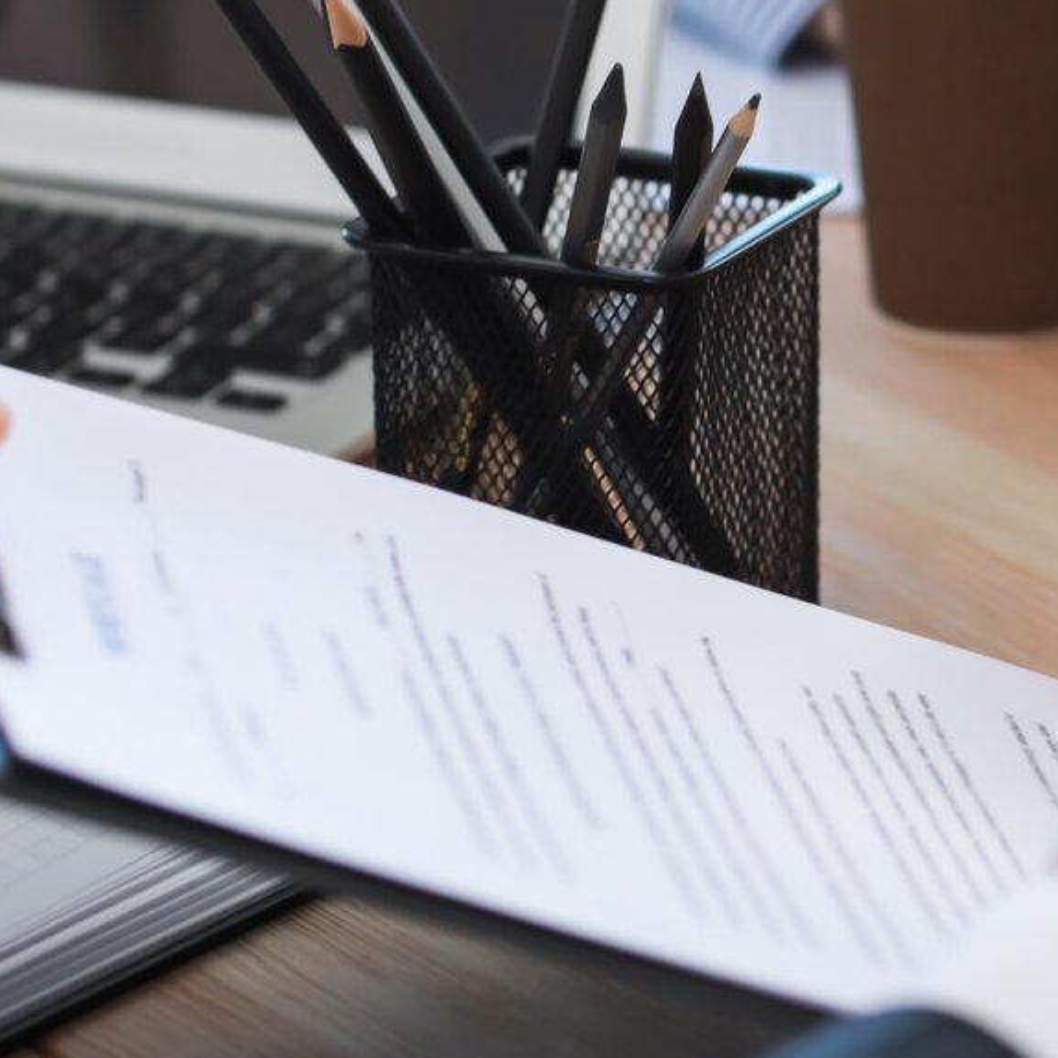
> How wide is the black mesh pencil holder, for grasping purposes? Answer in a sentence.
It measures about 0.08 m.
